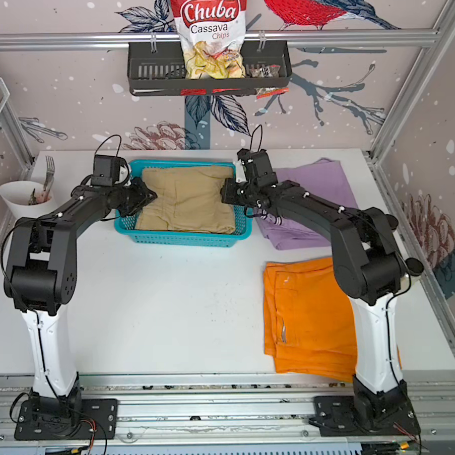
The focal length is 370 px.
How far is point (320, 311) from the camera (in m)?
0.835
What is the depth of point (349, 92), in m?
1.134
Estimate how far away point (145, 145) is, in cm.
126.2
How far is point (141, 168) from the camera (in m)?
1.068
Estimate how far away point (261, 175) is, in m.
0.825
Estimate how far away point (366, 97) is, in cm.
113.3
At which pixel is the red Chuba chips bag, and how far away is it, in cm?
(213, 40), 85.4 cm
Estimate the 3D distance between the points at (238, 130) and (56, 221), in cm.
79.5
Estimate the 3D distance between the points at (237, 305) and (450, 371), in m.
0.491
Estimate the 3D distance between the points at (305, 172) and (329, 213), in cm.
57.2
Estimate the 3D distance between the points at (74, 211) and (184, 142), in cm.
67.2
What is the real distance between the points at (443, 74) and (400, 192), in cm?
36.5
